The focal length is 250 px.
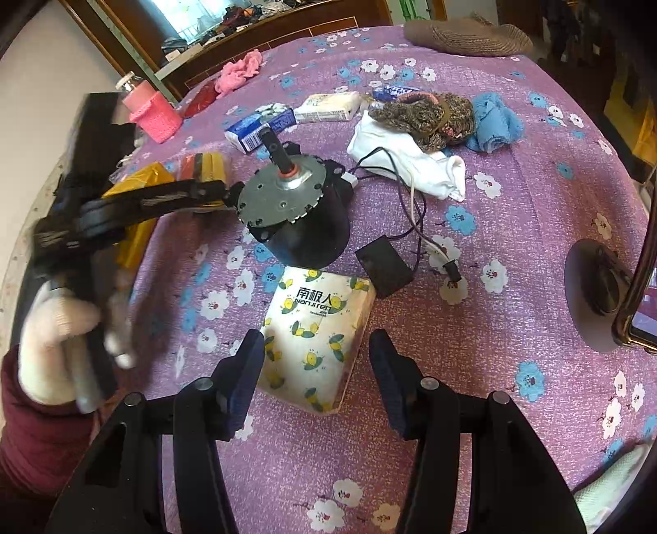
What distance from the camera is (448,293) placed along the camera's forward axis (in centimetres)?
12.9

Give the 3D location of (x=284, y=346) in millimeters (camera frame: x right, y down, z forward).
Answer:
(-16, 39, 125)

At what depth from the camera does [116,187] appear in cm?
32.2

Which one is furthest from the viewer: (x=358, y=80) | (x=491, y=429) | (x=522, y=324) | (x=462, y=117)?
(x=358, y=80)

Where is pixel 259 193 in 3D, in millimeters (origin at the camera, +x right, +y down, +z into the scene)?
(-32, -44, 139)

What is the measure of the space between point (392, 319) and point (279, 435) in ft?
0.314

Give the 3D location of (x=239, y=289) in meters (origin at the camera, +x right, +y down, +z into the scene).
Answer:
(-0.056, 0.014, 0.181)

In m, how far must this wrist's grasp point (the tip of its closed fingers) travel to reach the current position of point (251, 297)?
0.067

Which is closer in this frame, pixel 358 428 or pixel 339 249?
pixel 358 428

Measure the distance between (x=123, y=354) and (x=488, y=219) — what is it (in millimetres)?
260

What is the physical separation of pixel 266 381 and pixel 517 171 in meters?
0.227

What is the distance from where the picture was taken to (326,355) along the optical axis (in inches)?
4.58

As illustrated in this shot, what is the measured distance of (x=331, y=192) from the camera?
0.131m

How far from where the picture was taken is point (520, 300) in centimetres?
11.0

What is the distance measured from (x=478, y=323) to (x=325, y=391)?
0.294 ft

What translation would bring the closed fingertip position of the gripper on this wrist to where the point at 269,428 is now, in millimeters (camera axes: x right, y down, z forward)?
(-29, 59, 1)

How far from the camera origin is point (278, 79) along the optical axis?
0.337m

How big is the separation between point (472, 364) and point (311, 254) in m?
0.111

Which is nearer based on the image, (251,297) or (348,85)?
(251,297)

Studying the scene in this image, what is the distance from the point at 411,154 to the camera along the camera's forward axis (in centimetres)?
14.6

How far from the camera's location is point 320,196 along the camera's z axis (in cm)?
12.3

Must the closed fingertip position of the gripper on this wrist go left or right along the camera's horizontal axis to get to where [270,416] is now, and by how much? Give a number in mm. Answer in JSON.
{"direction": "left", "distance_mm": 28}

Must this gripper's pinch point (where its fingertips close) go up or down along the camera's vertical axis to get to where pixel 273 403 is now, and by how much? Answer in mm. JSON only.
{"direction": "down", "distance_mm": 44}

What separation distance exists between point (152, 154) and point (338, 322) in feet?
1.756

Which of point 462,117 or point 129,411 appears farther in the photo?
point 462,117

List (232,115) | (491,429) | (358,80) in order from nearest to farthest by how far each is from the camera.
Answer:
(491,429) < (358,80) < (232,115)

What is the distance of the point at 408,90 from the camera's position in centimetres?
17.5
